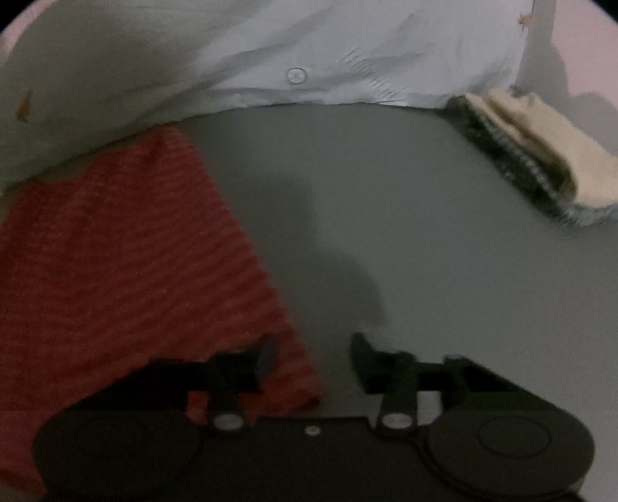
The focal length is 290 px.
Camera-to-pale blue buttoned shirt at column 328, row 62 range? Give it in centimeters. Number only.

32.4

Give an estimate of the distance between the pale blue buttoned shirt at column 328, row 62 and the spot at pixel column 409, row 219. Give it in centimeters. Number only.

26.2

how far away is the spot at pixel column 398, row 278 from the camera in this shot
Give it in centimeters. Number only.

20.2

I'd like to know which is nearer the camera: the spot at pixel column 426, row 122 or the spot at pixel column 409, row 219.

spot at pixel column 409, row 219

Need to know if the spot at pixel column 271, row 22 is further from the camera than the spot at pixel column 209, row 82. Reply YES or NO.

NO

